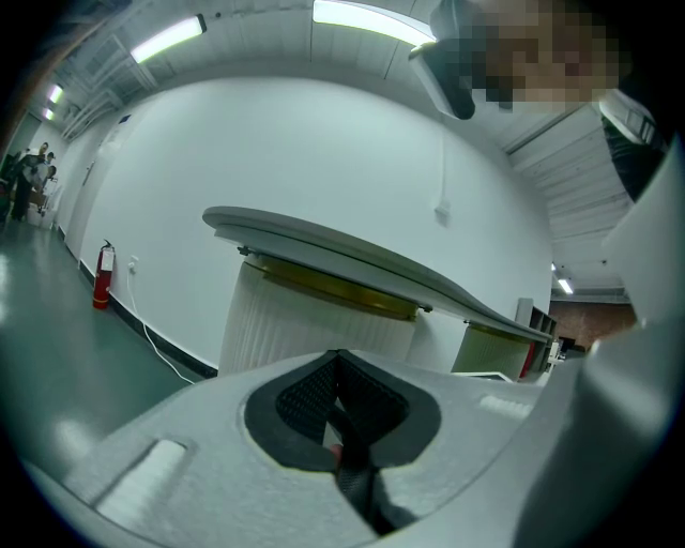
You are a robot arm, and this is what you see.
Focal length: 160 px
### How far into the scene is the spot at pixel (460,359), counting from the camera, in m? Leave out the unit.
0.550

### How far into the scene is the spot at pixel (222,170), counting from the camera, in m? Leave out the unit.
0.707

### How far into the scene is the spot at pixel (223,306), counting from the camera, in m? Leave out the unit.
0.678

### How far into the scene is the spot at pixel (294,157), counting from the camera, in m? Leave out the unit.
0.766

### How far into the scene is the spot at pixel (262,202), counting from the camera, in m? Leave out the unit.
0.731

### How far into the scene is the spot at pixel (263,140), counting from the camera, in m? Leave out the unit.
0.748

